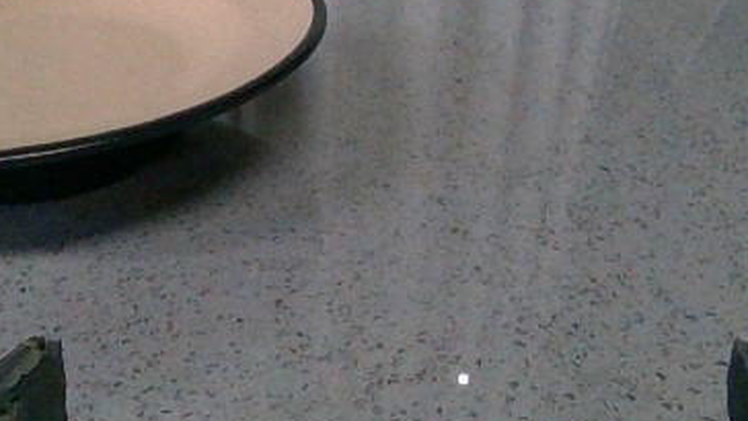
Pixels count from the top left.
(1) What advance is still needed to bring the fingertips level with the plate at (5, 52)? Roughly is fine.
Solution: Roughly 0.25 m.
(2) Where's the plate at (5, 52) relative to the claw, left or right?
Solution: Left, no doubt.
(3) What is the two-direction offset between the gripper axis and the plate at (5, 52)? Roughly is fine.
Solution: It's 0.14 m to the left and 0.06 m down in the gripper's frame.
